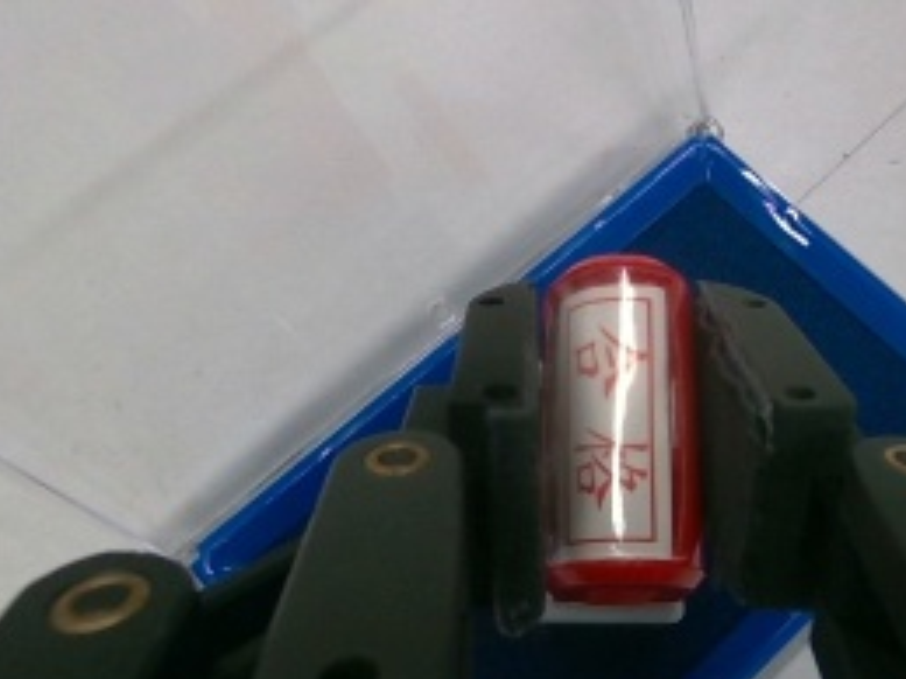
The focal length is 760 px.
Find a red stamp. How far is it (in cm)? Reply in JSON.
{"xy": [620, 428], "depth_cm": 10.0}
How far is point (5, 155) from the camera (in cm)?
18.2
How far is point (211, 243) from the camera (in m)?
0.17
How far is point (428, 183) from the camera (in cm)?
17.5
